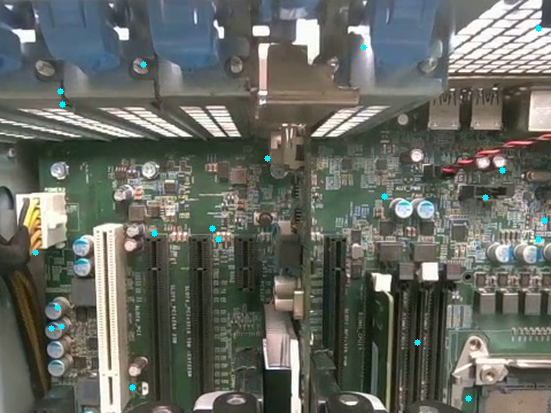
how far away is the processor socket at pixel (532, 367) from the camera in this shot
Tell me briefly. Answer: Depth: 8.1 inches.
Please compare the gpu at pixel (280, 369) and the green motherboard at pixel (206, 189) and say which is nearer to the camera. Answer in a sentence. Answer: Pretty sure it's the gpu.
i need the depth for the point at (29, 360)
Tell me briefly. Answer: Roughly 8.0 inches from the viewpoint.
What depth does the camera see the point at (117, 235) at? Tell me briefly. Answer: 7.8 inches or so.
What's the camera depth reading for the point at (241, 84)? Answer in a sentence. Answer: The camera is 3.9 inches from the point at (241, 84).
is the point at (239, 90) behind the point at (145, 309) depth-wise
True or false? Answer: false
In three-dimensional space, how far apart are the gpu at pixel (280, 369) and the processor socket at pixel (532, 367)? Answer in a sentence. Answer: It's about 5.6 inches.
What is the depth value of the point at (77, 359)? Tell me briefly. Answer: Approximately 8.2 inches.
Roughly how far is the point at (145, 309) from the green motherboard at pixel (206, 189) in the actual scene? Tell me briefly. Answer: Roughly 2.5 inches in a straight line.
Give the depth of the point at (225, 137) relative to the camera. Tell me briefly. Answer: Depth: 7.7 inches.
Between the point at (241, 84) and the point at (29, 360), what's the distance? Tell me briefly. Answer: Somewhere around 7.0 inches.
